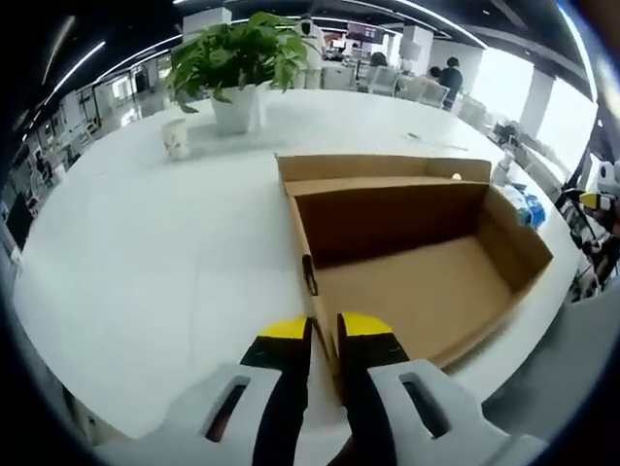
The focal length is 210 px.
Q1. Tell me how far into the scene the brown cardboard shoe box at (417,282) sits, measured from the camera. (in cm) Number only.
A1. 19.6

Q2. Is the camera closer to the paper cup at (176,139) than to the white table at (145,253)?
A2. no

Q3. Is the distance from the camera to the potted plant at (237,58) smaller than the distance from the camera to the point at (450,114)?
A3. yes

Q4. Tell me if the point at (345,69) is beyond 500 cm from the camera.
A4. no

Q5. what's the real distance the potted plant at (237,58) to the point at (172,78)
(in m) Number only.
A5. 0.166

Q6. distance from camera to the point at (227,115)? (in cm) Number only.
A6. 40.6

